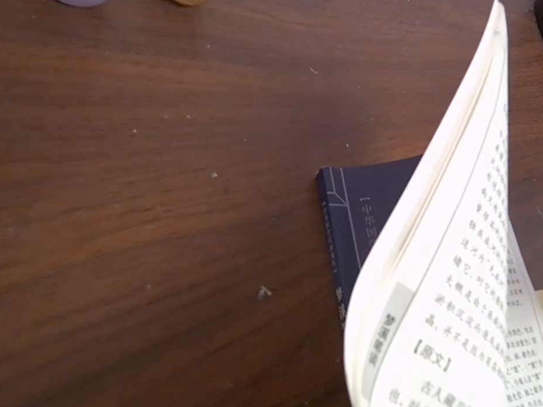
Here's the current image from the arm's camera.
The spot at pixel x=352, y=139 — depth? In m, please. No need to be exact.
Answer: Estimated at 0.20 meters.
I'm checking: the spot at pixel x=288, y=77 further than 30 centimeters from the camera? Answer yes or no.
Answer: No
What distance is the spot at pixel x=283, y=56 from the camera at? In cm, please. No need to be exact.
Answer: About 21 centimeters.
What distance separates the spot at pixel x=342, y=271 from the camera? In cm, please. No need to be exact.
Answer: I'd say 16 centimeters.
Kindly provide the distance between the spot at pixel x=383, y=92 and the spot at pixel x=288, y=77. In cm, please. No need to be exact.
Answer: Looks like 6 centimeters.
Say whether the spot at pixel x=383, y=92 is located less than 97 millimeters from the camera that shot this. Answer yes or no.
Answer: No
